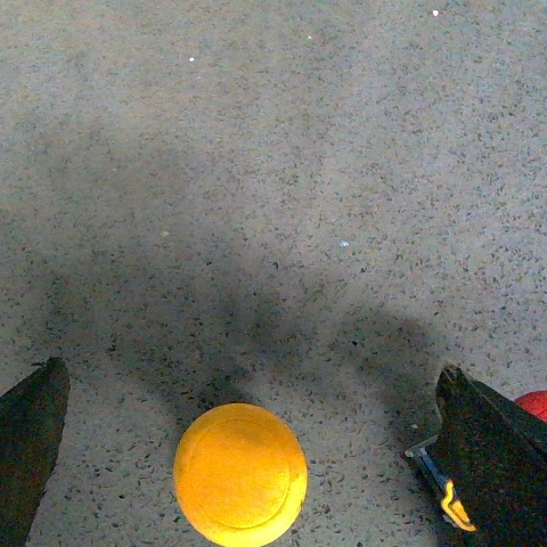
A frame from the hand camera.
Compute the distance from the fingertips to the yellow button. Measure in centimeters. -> 4.0
